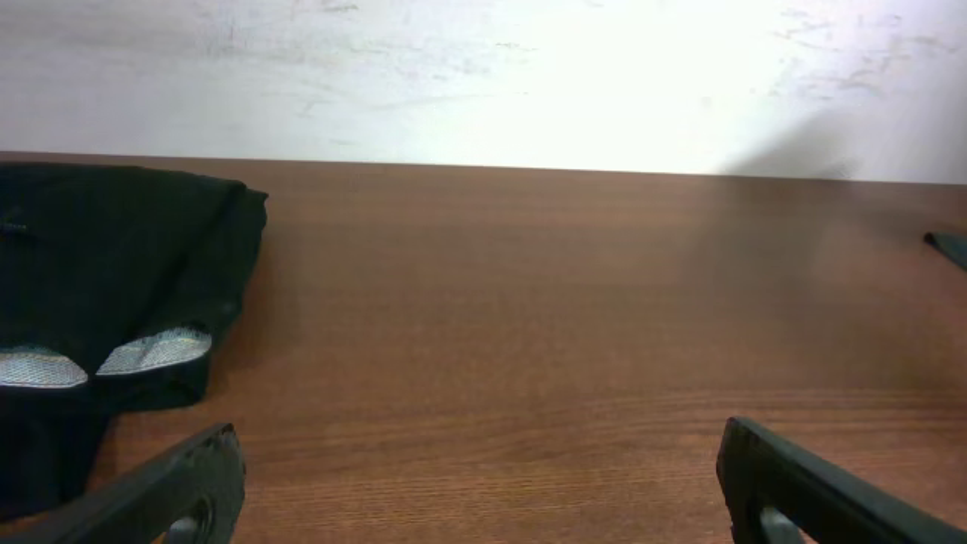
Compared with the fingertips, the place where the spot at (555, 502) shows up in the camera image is lower.
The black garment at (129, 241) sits 12.7 in from the gripper's fingertips.
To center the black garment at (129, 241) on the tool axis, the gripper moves 9.1 in left and 1.9 in down.
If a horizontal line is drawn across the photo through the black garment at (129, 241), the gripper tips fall below it.
